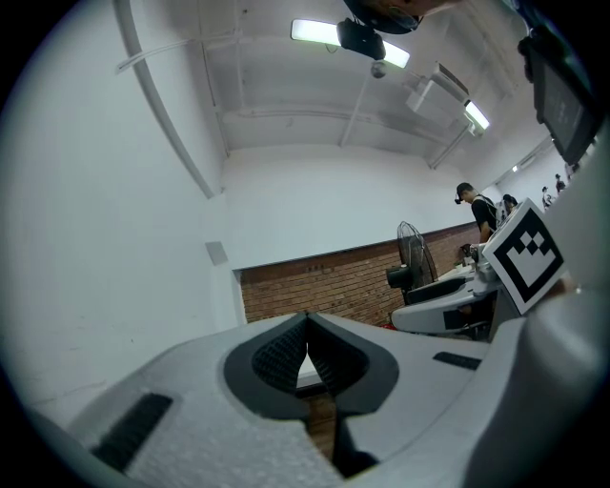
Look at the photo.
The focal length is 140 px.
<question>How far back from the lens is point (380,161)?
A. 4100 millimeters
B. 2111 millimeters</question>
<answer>B</answer>
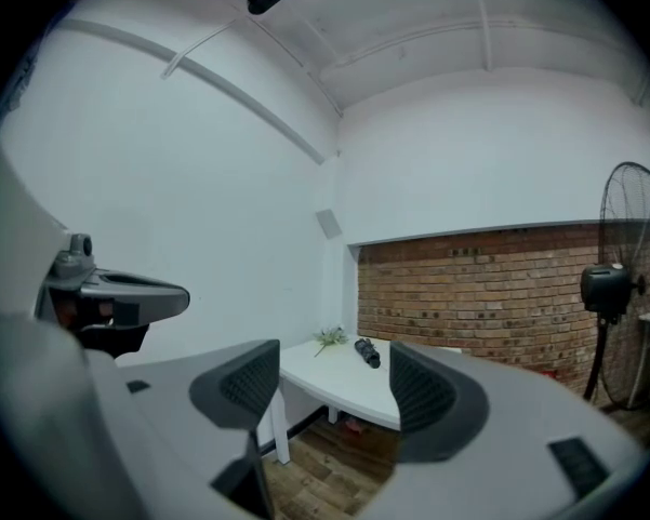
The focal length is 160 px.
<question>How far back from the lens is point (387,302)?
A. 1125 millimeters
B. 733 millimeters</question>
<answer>A</answer>
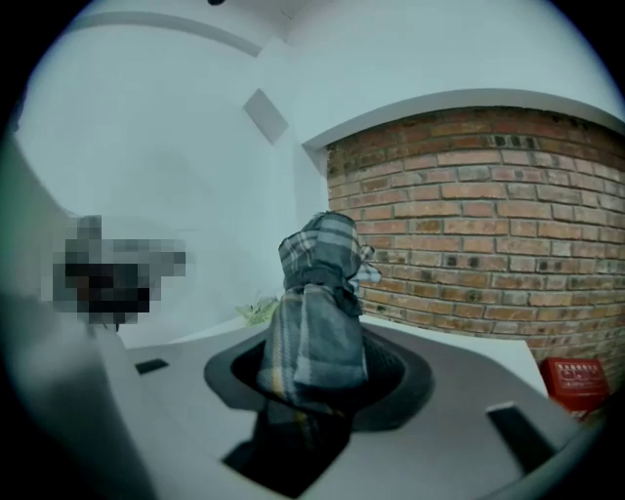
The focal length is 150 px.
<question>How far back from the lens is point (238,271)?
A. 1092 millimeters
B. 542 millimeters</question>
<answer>B</answer>
